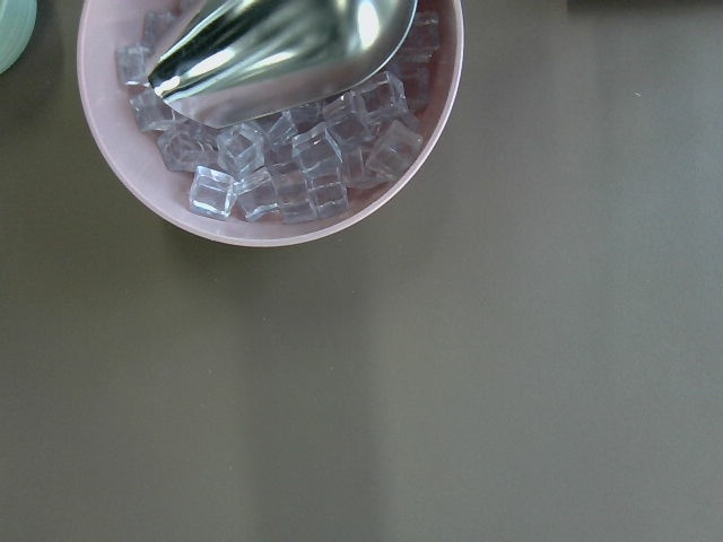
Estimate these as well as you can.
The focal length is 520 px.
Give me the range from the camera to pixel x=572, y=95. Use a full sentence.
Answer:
The distance between the lens and pixel x=572, y=95 is 333 mm.
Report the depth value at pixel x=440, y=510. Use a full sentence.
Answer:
The image puts pixel x=440, y=510 at a depth of 350 mm.
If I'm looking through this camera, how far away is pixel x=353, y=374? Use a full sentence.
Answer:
The distance from the camera to pixel x=353, y=374 is 353 mm.
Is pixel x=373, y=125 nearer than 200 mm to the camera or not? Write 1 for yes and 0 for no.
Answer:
0
